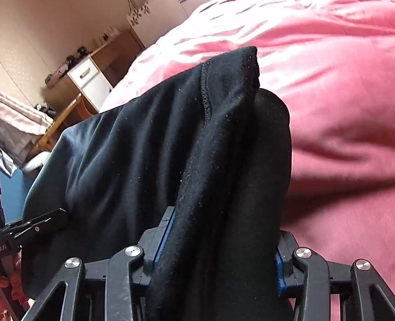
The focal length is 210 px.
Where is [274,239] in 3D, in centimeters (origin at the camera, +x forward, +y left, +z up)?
(8.4, -3.4, -3.6)

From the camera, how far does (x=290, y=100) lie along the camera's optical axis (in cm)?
20.2

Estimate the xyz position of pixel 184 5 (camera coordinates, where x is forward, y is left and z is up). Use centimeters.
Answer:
(142.1, 14.5, 132.0)

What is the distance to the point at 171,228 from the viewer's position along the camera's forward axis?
8.7 cm

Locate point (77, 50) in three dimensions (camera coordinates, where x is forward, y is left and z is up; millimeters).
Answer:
(1662, 1255, 1099)

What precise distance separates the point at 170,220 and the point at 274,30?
363mm

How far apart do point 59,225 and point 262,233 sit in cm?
17.7

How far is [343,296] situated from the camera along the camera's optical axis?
0.057 metres

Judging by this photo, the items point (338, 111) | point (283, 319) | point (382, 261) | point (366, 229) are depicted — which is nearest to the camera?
point (283, 319)

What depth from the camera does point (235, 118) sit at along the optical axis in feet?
0.327

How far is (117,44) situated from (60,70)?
672 millimetres

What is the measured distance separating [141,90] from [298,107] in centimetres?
37.8

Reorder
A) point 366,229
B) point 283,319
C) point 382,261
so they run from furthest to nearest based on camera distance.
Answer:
point 366,229 → point 382,261 → point 283,319

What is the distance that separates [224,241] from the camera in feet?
0.283

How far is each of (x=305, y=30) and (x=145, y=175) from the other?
340 millimetres

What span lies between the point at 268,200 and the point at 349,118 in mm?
129

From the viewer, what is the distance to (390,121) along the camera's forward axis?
0.120 meters

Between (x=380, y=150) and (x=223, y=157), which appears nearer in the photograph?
(x=223, y=157)

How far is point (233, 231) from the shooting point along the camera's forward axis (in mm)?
87

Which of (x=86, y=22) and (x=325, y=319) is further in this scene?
(x=86, y=22)

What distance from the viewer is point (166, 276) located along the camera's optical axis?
2.80 inches

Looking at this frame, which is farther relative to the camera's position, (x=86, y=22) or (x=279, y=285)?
(x=86, y=22)

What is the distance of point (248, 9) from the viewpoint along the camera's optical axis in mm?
598
